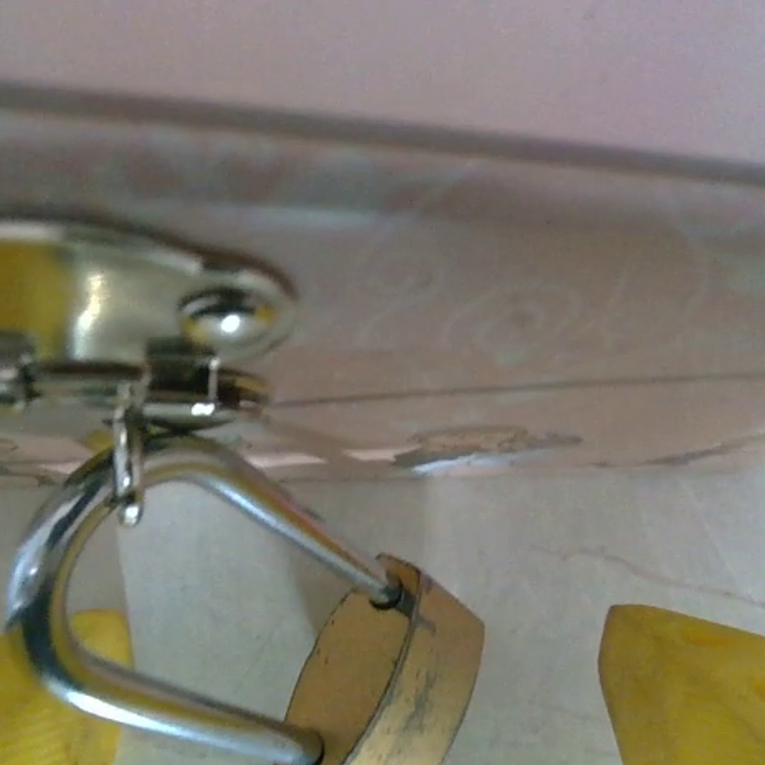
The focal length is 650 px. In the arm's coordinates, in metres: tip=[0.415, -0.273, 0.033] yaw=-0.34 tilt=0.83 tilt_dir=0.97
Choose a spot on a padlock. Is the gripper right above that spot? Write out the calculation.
Padlock: at (394, 694)
Where the gripper would land: (364, 644)
Error right in the picture ≈ 0.000 m
Error up in the picture ≈ -0.005 m
Picture right, in the arm's axes = (cos(yaw), sin(yaw)) = (cos(-0.34), sin(-0.34)) = (0.943, -0.333)
Picture up, in the arm's axes = (-sin(yaw), cos(yaw)) = (0.333, 0.943)
Move = error right × picture right + error up × picture up = 0.000 × (0.943, -0.333) + (-0.005) × (0.333, 0.943) = (-0.002, -0.005) m
Goal = tip + move = (0.415, -0.273) + (-0.002, -0.005) = (0.413, -0.278) m
Length of the move = √((-0.002)² + (-0.005)²) = 0.005 m
Lined up (within 0.02 m)? 0.005 < 0.02, so yes
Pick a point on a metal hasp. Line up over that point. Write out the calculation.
Metal hasp: at (88, 314)
Where the gripper would land: (364, 644)
Error right in the picture ≈ -0.035 m
Error up in the picture ≈ 0.023 m
Picture right, in the arm's axes = (cos(yaw), sin(yaw)) = (cos(-0.34), sin(-0.34)) = (0.943, -0.333)
Picture up, in the arm's axes = (-sin(yaw), cos(yaw)) = (0.333, 0.943)
Move = error right × picture right + error up × picture up = -0.035 × (0.943, -0.333) + 0.023 × (0.333, 0.943) = (-0.025, 0.033) m
Goal = tip + move = (0.415, -0.273) + (-0.025, 0.033) = (0.390, -0.240) m
Length of the move = √((-0.025)² + 0.033²) = 0.041 m
Lined up before the move (within 0.02 m)? 0.041 ≥ 0.02, so no
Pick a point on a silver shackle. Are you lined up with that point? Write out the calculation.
Silver shackle: at (55, 579)
Where the gripper would land: (364, 644)
Error right in the picture ≈ -0.038 m
Error up in the picture ≈ 0.007 m
Picture right, in the arm's axes = (cos(yaw), sin(yaw)) = (cos(-0.34), sin(-0.34)) = (0.943, -0.333)
Picture up, in the arm's axes = (-sin(yaw), cos(yaw)) = (0.333, 0.943)
Move = error right × picture right + error up × picture up = -0.038 × (0.943, -0.333) + 0.007 × (0.333, 0.943) = (-0.034, 0.019) m
Goal = tip + move = (0.415, -0.273) + (-0.034, 0.019) = (0.381, -0.254) m
Length of the move = √((-0.034)² + 0.019²) = 0.039 m
Lined up (within 0.02 m)? 0.039 ≥ 0.02, so no
